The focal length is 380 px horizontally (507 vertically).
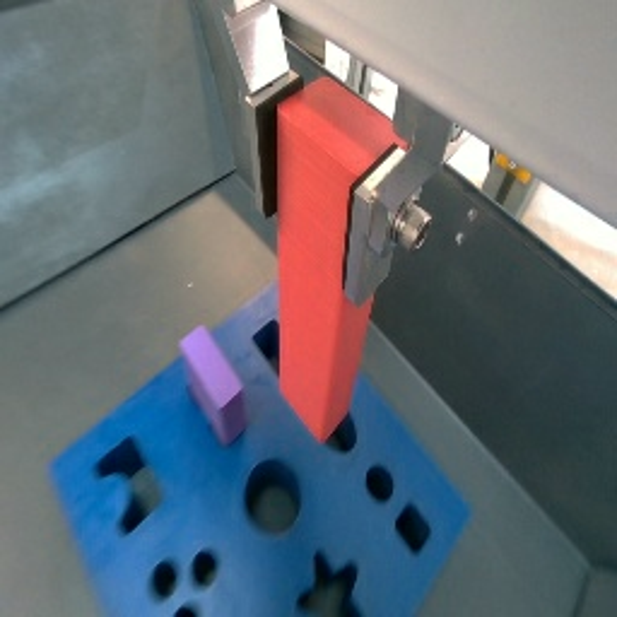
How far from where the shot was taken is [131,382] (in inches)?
14.49

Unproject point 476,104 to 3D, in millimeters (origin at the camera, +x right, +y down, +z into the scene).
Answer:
(34, -29, 72)

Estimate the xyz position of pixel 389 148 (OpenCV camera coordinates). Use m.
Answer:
(0.028, -0.038, 0.119)

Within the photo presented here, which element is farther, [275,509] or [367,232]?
[275,509]

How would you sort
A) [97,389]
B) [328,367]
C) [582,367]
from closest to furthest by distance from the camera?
[328,367] → [582,367] → [97,389]

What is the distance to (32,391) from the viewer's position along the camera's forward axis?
355mm

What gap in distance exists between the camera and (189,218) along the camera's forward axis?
0.478m

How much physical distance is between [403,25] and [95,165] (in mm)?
451

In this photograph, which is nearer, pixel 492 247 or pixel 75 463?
pixel 75 463

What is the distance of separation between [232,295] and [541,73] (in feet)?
1.261

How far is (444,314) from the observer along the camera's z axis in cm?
36.5

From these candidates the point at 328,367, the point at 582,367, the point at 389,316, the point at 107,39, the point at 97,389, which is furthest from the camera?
the point at 107,39

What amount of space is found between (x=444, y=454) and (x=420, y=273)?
0.133 m

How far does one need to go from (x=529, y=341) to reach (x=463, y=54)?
0.982 feet

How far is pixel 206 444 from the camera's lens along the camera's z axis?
29.5 cm

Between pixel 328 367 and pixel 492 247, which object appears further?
pixel 492 247

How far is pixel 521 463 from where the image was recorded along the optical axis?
1.127 feet

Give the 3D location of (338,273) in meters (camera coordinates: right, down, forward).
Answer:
(0.014, -0.010, 0.140)

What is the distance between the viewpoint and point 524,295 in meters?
0.309

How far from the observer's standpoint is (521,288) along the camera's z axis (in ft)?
1.014

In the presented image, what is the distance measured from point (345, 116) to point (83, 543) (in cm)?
26.9

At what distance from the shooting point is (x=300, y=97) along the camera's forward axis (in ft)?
0.435

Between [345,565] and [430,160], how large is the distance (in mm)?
231
